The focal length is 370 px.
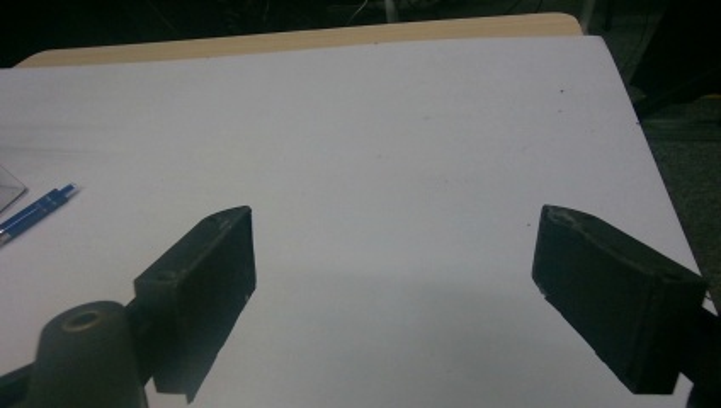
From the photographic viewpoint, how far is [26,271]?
0.246 meters

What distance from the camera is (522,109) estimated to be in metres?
0.266

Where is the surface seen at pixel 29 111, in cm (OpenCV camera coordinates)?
(-37.6, -10.5, 41.8)

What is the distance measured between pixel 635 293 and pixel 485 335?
0.109m

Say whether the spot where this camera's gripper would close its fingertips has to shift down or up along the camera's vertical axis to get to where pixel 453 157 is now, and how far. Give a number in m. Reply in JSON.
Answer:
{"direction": "up", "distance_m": 0.037}

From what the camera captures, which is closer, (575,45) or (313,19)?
(575,45)

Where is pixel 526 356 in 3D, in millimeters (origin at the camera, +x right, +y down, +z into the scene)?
(72, 66, 159)

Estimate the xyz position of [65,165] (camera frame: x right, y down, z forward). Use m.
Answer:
(-0.261, -0.033, 0.325)

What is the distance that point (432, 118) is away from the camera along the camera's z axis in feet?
0.908

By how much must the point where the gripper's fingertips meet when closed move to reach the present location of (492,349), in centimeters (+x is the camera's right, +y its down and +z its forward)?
(5.0, 5.8, 5.1)

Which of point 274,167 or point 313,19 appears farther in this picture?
point 313,19

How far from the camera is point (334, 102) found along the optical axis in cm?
31.4

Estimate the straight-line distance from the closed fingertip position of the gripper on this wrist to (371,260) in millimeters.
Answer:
96

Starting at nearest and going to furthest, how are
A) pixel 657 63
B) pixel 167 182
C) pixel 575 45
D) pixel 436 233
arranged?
1. pixel 436 233
2. pixel 167 182
3. pixel 575 45
4. pixel 657 63

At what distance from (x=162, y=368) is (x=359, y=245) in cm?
15.2

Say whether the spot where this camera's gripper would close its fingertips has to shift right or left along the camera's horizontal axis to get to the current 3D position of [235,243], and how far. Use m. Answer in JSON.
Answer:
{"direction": "left", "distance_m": 0.037}

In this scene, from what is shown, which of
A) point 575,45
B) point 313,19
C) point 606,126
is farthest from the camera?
point 313,19

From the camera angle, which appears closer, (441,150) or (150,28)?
(441,150)

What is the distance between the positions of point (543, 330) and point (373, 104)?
0.207m

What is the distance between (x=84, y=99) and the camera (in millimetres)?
414

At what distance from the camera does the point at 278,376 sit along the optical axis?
0.172m

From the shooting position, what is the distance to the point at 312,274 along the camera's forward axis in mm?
206

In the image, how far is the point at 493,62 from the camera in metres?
0.311

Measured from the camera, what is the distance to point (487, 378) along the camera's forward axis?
0.157 meters

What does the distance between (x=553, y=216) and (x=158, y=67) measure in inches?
18.72

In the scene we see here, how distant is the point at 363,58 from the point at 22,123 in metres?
0.378
